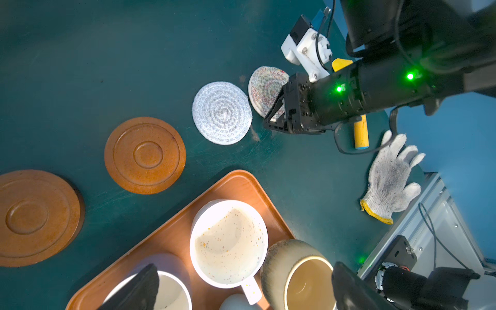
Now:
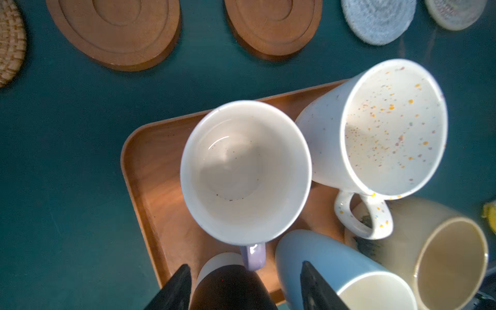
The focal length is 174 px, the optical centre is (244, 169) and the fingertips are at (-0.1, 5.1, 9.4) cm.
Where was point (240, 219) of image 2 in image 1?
out of view
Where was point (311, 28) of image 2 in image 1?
[181, 160]
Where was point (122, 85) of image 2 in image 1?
[50, 268]
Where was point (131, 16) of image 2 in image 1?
[42, 218]
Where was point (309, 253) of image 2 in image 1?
out of view
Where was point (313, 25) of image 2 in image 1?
[182, 158]
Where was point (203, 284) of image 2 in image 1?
out of view
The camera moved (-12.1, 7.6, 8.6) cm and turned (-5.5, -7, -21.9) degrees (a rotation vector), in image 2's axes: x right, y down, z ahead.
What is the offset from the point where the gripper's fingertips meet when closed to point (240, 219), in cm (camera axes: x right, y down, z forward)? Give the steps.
Match in image 1: out of view, so can't triangulate
Depth ≈ 14.2 cm
Right of the camera ≈ -0.4 cm
Down from the camera ≈ 3.8 cm
From the fingertips = (right, down, depth) - fingertips = (-0.4, 3.8, 14.2) - (-0.1, 5.1, 9.4) = (-0.3, -1.3, 4.8) cm
Between the fingers? no
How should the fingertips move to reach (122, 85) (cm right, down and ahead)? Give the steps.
Match in image 1: (50, 268)
Lens distortion: small, but non-square pixels can throw off triangulation
Depth ≈ 17.0 cm
Right of the camera ≈ -11.9 cm
Down from the camera ≈ -7.7 cm
From the fingertips = (right, down, depth) - fingertips = (-11.9, -7.7, 17.0) - (-0.1, 5.1, 9.4) = (-11.8, -12.8, 7.6) cm
Between the fingers? no
